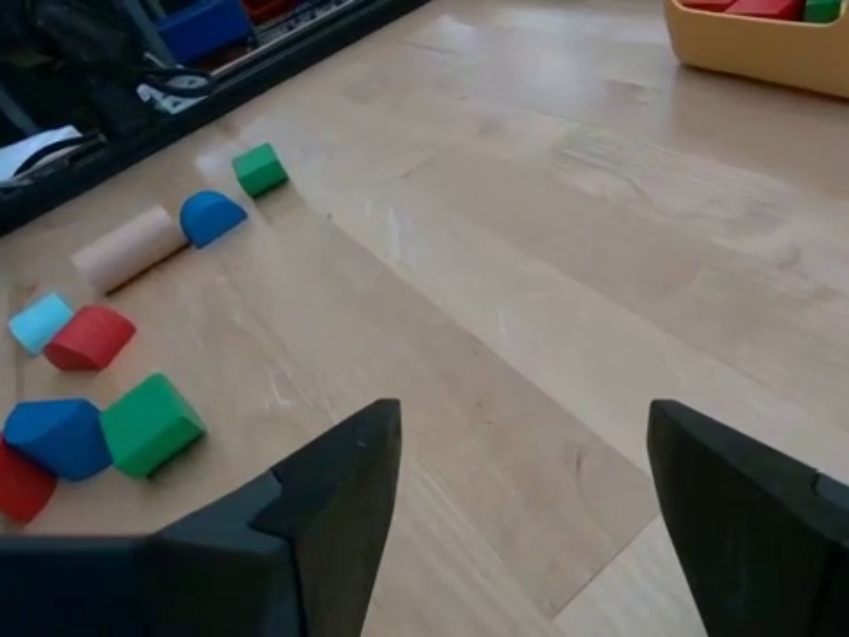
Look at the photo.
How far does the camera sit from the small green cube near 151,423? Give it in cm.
22.2 centimeters
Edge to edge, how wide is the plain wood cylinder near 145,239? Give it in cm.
2.9 centimeters
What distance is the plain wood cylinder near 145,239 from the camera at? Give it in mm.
353 millimeters
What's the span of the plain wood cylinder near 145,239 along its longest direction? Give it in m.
0.061 meters
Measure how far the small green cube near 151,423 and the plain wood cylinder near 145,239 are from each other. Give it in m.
0.177 meters
